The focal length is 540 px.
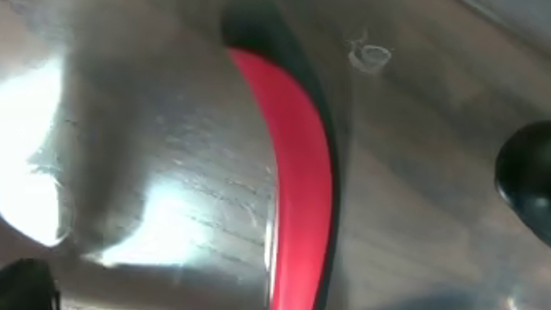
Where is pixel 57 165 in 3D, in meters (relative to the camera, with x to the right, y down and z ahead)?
(-0.044, 0.002, 0.114)

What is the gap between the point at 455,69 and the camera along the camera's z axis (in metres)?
0.111

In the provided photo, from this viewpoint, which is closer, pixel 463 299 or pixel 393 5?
pixel 393 5

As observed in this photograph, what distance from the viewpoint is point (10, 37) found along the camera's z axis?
105 mm

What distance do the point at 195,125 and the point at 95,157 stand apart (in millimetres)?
21

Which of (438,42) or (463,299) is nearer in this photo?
(438,42)

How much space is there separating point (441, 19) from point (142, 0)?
60 millimetres

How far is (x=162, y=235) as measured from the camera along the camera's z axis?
0.393 feet

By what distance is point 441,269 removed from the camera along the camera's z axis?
12.6 cm

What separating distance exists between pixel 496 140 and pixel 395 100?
0.084 feet

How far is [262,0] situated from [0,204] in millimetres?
67

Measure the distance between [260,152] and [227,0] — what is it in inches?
1.24

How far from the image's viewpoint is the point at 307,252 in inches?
4.12

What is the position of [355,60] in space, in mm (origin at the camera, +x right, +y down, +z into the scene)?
(17, -19, 109)

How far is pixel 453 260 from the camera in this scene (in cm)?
12.5

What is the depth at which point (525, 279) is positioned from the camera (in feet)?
0.420

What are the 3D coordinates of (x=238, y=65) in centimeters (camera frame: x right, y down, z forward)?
(-0.7, -1.7, 10.3)

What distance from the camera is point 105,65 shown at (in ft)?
0.352

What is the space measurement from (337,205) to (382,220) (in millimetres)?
14

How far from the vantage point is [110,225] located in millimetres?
118
